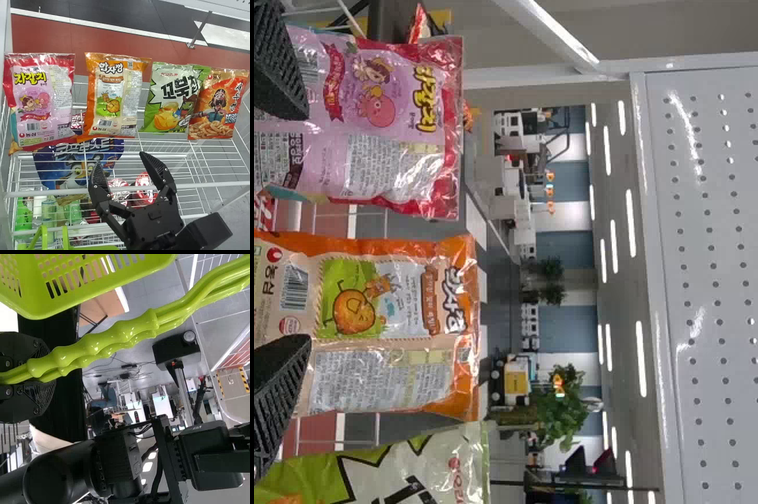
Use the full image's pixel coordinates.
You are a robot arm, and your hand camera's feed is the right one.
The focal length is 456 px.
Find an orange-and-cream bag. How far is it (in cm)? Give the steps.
Pixel: (366, 309)
Opposite edges: (339, 410), (345, 240)
Size in pixels = sqrt((345 - 339)**2 + (410 - 240)**2) = 170 px
Real size ~ 13.2 cm
Distance = focal length * real size / size in pixels = 456 * 13.2 / 170 = 35.4 cm
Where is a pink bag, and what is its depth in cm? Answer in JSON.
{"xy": [361, 117], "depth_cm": 36.6}
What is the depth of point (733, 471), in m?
0.351
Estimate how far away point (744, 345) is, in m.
0.371
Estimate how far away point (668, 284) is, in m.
0.391
